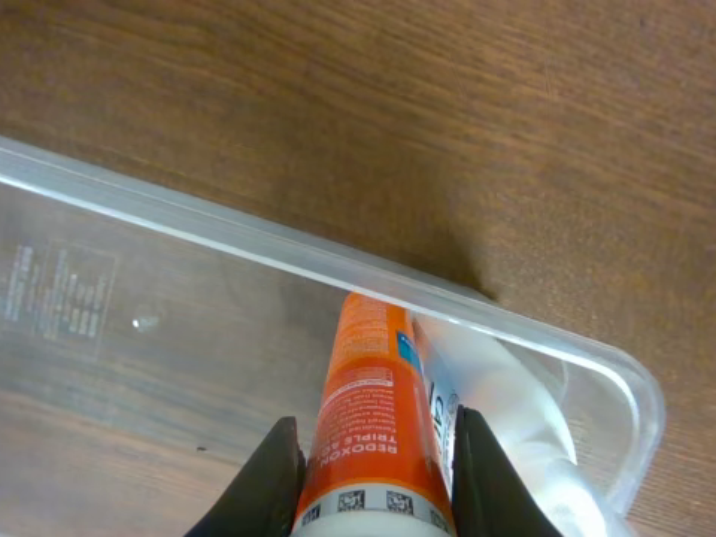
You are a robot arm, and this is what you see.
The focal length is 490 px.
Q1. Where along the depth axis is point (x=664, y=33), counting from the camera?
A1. 0.201 meters

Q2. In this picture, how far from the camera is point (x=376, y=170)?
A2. 0.206 meters

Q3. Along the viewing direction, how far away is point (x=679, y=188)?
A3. 0.214 meters

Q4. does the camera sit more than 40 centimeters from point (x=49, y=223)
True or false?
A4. false

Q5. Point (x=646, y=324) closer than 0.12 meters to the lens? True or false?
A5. false

